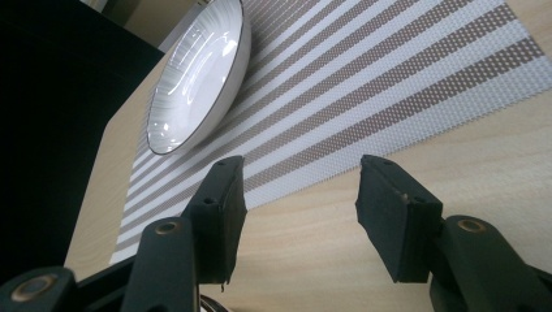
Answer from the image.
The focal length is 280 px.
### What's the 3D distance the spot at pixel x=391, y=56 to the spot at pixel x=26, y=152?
They're about 152.3 cm apart.

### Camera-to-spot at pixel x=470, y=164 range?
12.0 cm.

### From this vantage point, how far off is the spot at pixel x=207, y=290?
21.7 cm.

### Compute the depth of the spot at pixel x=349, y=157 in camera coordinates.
I'd say 16.5 cm.

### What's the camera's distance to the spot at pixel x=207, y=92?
It's roughly 31.9 cm from the lens.

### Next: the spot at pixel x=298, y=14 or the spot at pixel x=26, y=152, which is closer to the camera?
Pretty sure it's the spot at pixel x=298, y=14.

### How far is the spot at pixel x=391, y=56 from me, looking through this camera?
Roughly 16.6 cm from the viewpoint.

